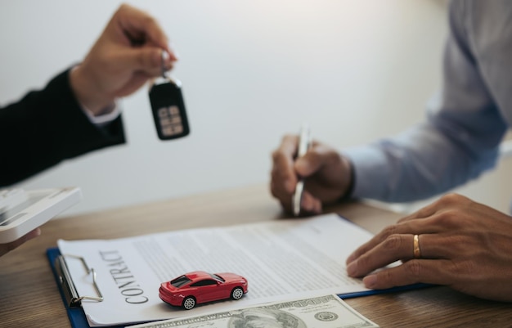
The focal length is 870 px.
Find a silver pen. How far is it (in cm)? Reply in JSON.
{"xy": [301, 153], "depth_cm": 102.5}
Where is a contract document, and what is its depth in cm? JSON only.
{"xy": [215, 251], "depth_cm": 85.0}
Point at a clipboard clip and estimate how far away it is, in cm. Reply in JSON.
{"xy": [69, 284], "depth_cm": 76.3}
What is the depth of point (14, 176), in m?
1.124
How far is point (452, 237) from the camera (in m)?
0.753
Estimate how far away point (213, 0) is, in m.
1.453
